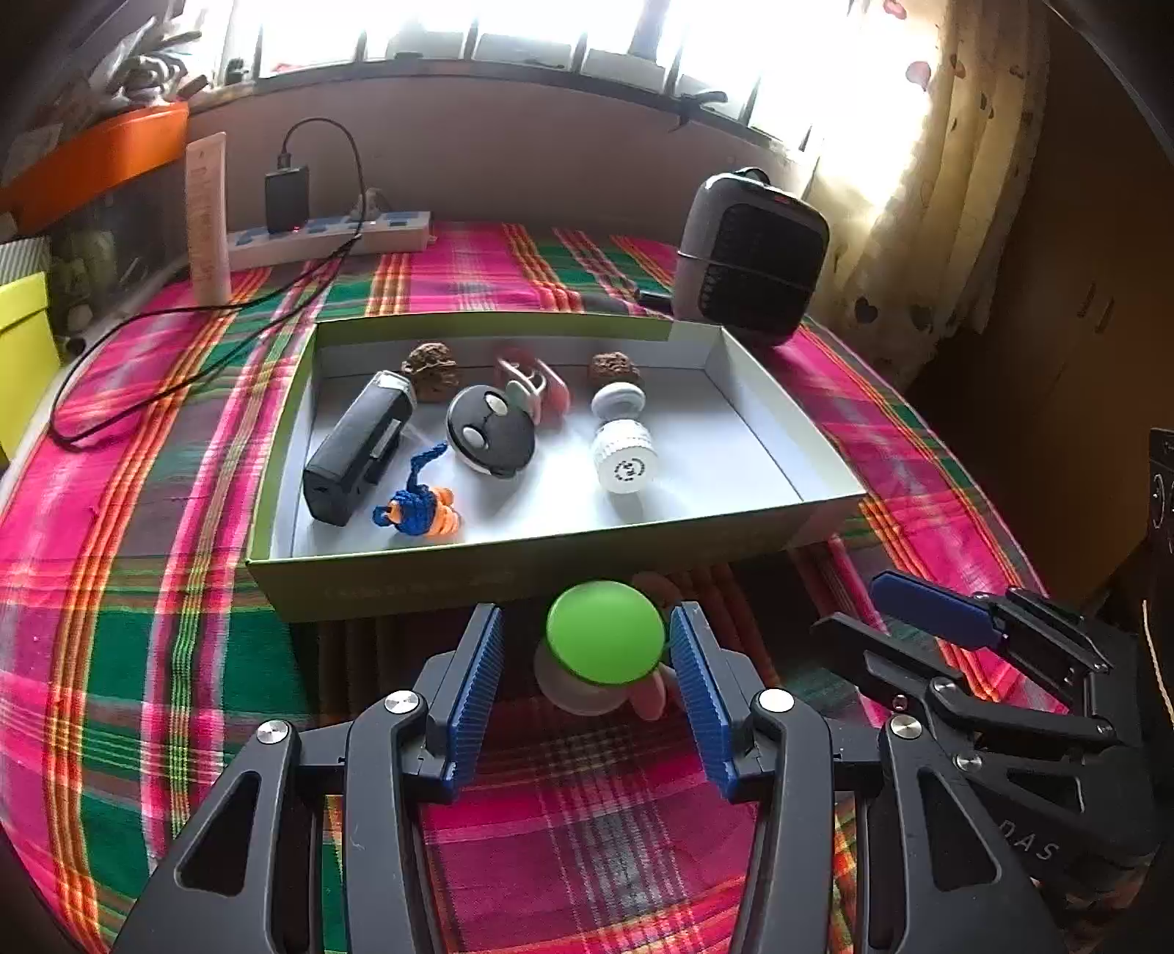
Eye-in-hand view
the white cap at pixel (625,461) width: 2.4 cm.
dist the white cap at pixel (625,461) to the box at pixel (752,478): 8.1 cm.
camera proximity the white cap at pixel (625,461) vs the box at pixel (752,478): The white cap.
